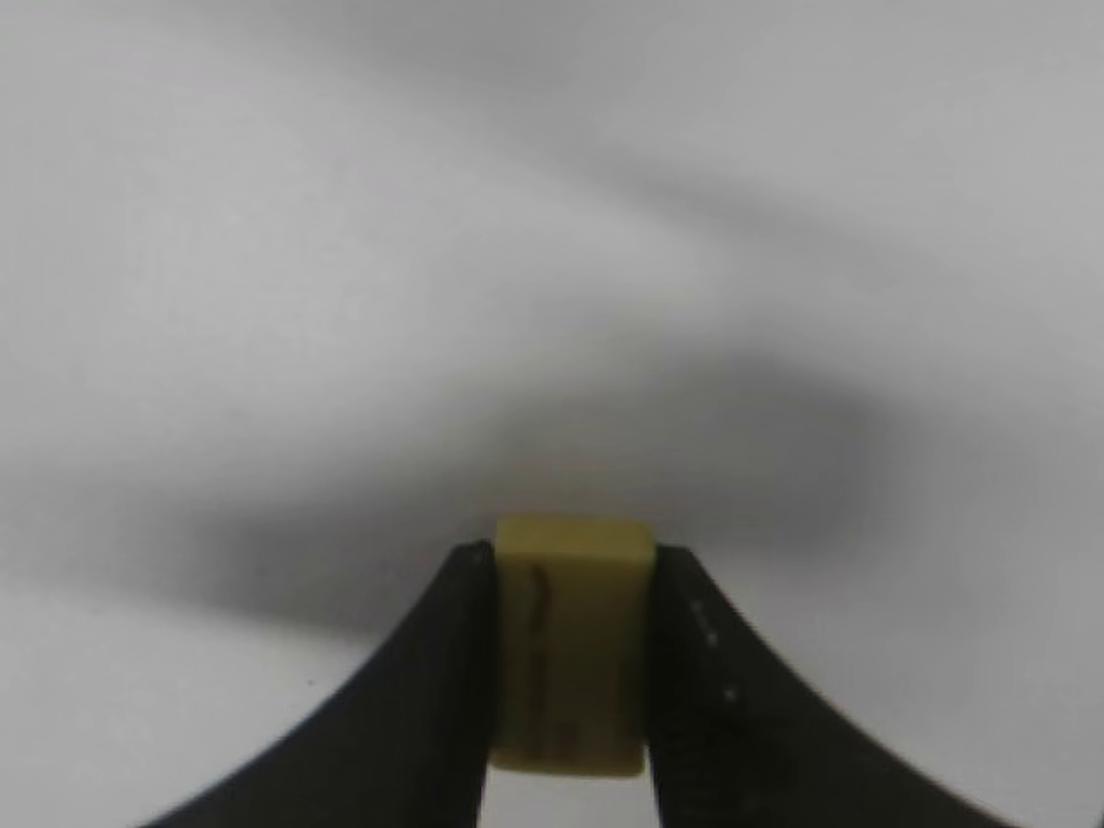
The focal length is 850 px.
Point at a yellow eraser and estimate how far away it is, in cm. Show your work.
Location: (570, 647)
Opposite edges: (562, 776), (577, 516)
Size in pixels = √((577 - 562)² + (776 - 516)²) = 260 px
True size ≈ 3.3 cm
Distance = focal length · true size / size in pixels = 850 · 3.3 / 260 = 10.8 cm
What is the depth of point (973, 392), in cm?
11.8
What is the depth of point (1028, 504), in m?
0.12
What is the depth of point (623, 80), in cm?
10.5
